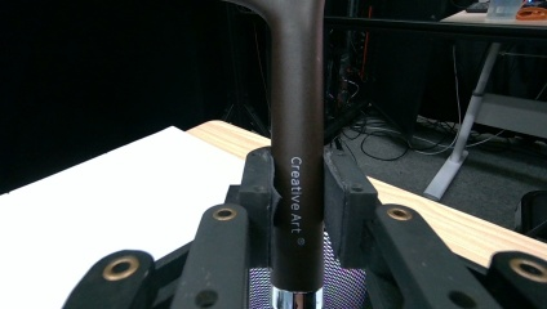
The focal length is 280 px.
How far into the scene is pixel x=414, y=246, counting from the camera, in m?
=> 0.058m
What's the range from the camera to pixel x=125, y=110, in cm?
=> 111.9cm
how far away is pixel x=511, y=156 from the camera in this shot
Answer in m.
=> 1.472m
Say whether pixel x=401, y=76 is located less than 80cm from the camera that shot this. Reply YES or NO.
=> NO
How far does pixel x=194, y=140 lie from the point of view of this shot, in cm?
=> 46.9cm
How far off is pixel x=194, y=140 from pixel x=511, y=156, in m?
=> 1.722m
